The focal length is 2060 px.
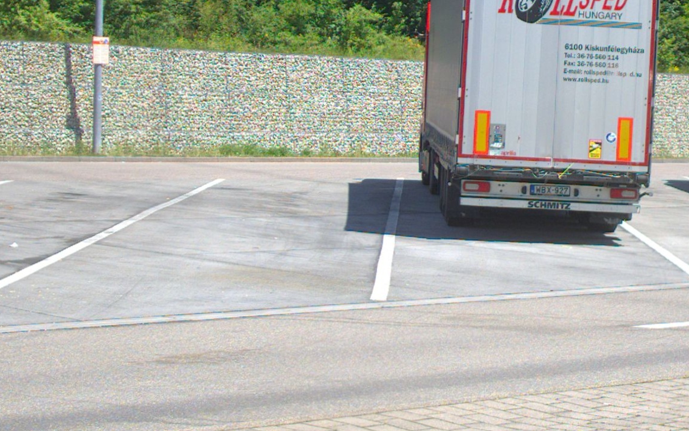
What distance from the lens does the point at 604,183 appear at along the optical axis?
2855 centimetres

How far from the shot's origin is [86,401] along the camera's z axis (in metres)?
11.5

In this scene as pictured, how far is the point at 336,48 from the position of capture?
186 ft

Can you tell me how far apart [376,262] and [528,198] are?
6.86m

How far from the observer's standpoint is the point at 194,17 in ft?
176

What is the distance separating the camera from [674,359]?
13.9 m

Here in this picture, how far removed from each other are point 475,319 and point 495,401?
657cm

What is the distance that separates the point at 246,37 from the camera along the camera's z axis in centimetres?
5398

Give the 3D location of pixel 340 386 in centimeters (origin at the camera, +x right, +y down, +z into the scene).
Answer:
(-2, 102, 1239)

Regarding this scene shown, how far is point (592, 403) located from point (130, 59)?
130 feet

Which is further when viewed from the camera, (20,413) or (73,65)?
(73,65)

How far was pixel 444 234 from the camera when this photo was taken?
27.4 metres

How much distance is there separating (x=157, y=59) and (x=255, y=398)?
1535 inches

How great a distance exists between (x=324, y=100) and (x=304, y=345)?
3890cm

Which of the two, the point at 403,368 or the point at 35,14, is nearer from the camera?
the point at 403,368

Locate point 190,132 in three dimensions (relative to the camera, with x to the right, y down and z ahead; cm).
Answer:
(-375, -200, 5048)

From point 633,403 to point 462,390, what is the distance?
66.2 inches

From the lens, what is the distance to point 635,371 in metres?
13.1

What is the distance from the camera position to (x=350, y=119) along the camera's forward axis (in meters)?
54.2

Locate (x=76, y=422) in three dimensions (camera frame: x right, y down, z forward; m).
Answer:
(-1.36, 1.04, 10.52)

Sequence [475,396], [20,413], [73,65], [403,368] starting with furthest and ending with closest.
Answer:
[73,65] > [403,368] > [475,396] > [20,413]

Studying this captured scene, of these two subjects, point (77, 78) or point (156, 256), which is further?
point (77, 78)

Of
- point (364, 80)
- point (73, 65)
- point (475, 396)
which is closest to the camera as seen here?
point (475, 396)
